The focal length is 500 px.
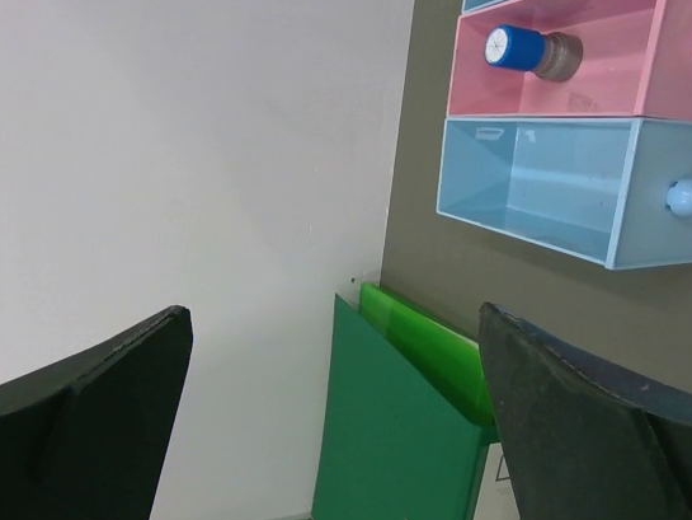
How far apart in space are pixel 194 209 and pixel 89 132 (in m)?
0.124

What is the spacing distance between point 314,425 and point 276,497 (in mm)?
112

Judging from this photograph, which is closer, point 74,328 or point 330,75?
point 74,328

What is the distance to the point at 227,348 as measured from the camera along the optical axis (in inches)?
22.74

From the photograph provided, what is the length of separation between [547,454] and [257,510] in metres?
0.639

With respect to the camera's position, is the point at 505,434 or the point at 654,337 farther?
the point at 654,337

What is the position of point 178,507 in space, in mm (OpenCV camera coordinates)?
(-206, 304, 602)

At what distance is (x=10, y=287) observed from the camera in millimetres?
471

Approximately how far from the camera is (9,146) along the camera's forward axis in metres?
0.442

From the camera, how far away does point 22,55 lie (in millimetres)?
430

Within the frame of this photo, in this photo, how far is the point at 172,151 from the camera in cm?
50.1

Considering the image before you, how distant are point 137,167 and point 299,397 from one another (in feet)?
1.108

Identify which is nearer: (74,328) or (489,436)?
(489,436)

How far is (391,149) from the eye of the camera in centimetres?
59.8

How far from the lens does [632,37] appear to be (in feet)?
1.032

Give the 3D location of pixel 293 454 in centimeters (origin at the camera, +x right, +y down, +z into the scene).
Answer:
(-6.9, 25.5, 65.0)

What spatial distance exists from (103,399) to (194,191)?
1.480 feet

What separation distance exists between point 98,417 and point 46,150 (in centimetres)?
45.4

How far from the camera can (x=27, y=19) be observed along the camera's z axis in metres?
0.425

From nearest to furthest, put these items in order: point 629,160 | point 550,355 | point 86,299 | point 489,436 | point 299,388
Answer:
point 550,355 → point 629,160 → point 489,436 → point 86,299 → point 299,388

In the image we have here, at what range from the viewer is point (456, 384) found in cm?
46.4

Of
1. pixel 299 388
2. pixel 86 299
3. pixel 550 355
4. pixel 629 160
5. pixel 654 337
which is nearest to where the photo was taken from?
pixel 550 355

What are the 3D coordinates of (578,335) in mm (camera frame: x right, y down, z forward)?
(166, 53, 358)
